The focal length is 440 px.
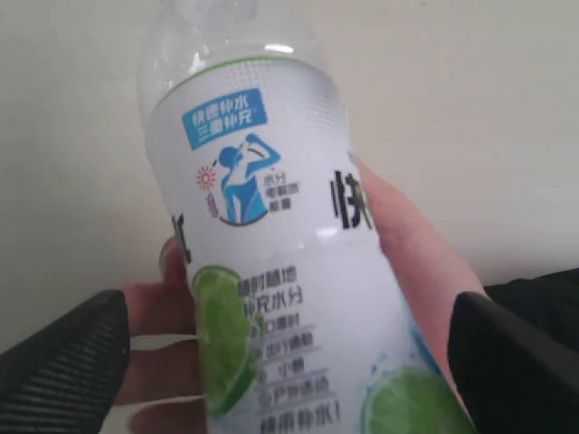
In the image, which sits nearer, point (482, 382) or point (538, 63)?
point (482, 382)

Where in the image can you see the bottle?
(270,271)

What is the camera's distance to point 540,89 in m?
0.314

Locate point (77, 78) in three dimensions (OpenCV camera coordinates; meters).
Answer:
(-0.139, -0.080, 0.298)

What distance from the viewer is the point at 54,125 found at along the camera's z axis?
0.290 meters

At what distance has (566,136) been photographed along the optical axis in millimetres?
307

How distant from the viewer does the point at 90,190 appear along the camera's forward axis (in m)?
0.281

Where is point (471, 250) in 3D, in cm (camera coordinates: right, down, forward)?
(11.7, 3.2, 28.7)

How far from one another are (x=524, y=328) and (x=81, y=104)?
285 mm

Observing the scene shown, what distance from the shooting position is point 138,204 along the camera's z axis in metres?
0.281

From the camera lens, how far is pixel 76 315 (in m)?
0.099

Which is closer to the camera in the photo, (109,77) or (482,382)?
(482,382)

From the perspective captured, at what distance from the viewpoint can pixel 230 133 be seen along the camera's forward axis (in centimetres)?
10.7

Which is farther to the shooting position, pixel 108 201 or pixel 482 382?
pixel 108 201

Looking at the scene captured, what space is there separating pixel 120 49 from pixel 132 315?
22.9cm

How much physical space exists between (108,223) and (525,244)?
264mm

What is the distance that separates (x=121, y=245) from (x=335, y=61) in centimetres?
18.7

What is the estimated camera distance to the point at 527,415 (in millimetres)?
86
